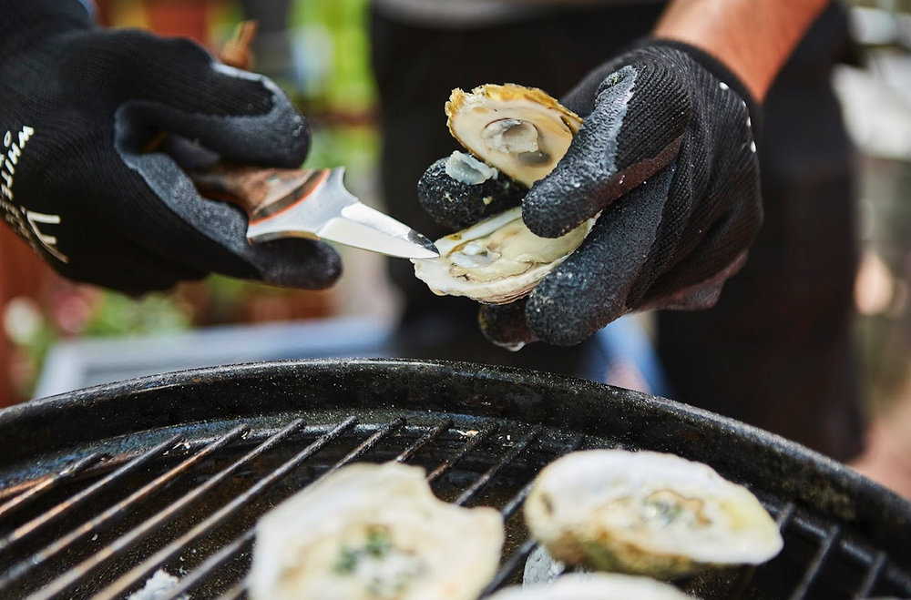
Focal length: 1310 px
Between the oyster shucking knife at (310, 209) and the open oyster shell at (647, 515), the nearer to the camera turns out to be the open oyster shell.
